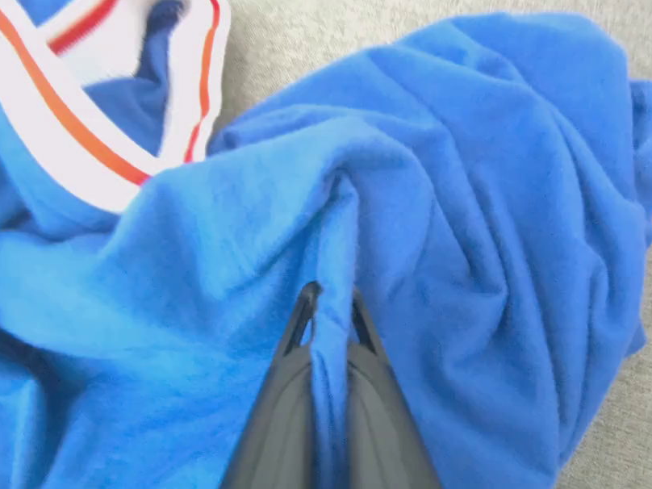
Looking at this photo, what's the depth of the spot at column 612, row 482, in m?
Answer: 0.134 m.
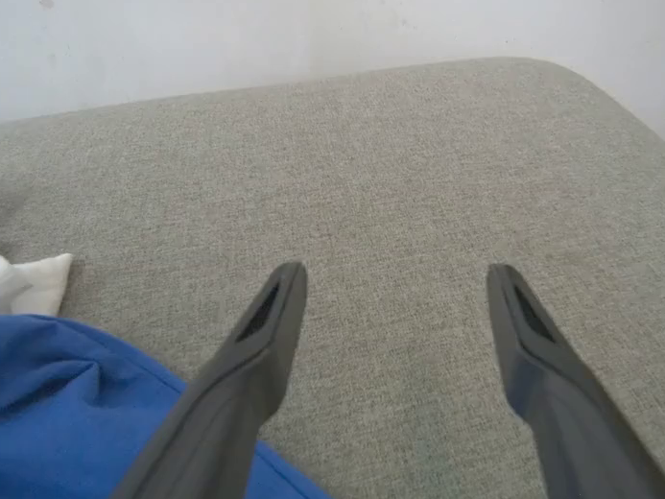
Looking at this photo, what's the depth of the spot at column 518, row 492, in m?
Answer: 0.150 m.
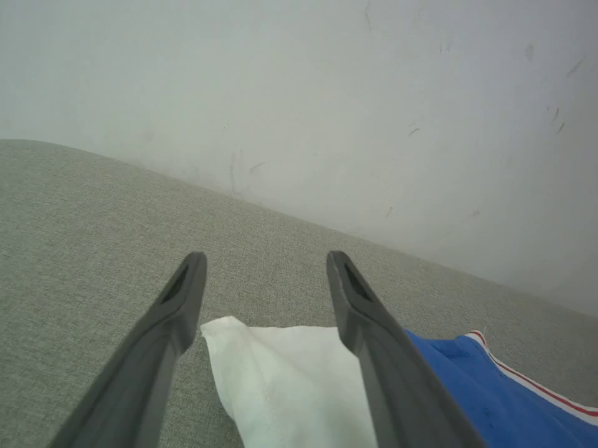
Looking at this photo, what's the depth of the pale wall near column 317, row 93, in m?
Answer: 0.419 m.
